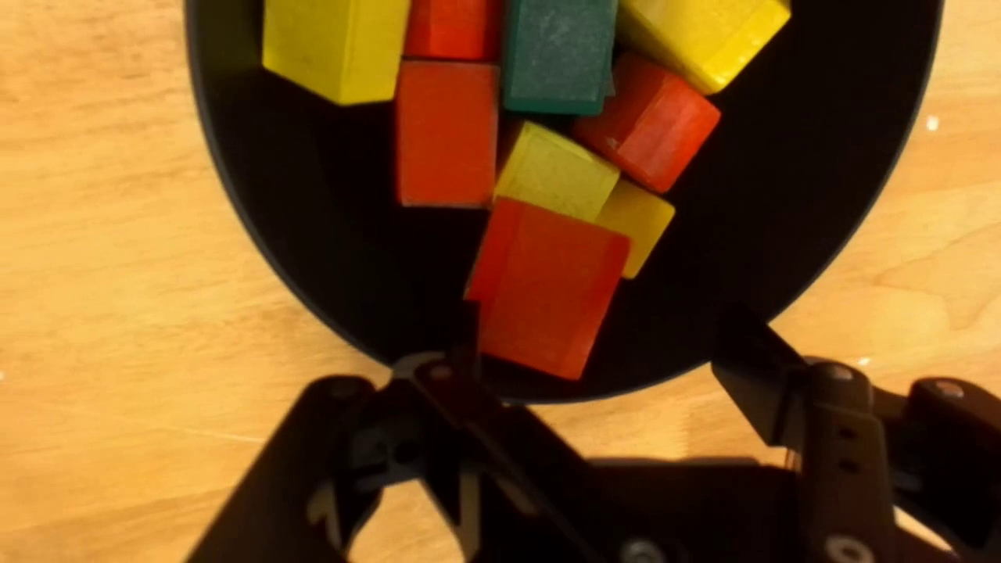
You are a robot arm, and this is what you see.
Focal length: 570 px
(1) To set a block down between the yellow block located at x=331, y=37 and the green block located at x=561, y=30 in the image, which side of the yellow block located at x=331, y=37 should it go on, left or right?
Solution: right
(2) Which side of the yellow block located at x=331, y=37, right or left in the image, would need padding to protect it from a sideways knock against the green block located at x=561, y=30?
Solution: right
